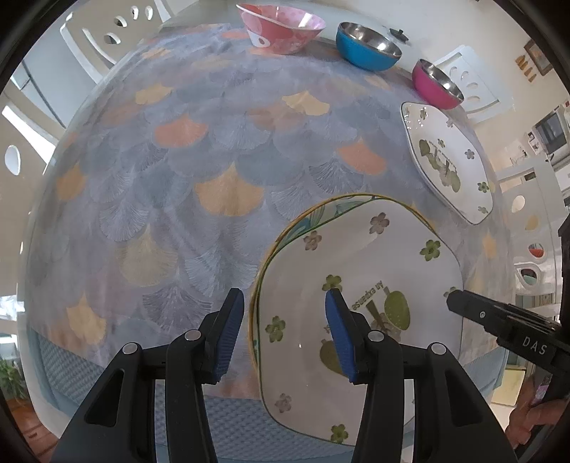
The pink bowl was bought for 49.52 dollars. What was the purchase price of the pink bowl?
49.52 dollars
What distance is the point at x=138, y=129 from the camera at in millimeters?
173
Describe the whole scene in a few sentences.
A table covered with a blue-grey patterned cloth holds white oval dishes decorated with flowers and olive-green shapes, with a row of colorful bowls at the far end. White chairs stand around the table. Black gripper fingers show at the bottom of the view, and another black gripper reaches in from the right toward the dishes.
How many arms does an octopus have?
An octopus has eight arms.
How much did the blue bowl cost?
The photo can't show that.
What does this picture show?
It shows black robotic grippers near white oval patterned dishes on a cloth-covered table, with several colorful bowls at the far end.
